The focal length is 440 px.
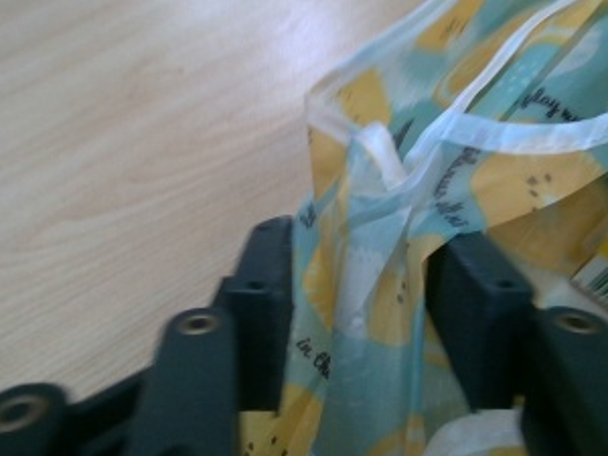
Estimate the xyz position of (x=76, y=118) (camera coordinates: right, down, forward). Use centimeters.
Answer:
(-11.5, -5.5, 22.3)

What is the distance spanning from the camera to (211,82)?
0.228 metres

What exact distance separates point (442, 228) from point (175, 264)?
117 mm

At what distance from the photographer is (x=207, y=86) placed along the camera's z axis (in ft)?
0.744

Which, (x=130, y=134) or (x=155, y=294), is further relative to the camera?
(x=130, y=134)

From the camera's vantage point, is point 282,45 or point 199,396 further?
point 282,45

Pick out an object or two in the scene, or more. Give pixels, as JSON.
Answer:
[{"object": "cloth", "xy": [497, 116]}]

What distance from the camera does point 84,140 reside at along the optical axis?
0.214 metres

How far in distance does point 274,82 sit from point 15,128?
132 millimetres

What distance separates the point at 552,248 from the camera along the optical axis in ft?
0.527

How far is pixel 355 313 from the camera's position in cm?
8.7

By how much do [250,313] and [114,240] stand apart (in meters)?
0.127

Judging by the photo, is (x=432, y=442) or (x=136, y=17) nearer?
(x=432, y=442)

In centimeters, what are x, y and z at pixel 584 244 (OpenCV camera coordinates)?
(10.4, 0.6, 15.9)

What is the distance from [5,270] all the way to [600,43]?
8.69 inches

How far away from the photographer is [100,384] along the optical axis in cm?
15.2

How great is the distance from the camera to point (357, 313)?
8.7 cm

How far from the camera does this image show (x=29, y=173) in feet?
0.677
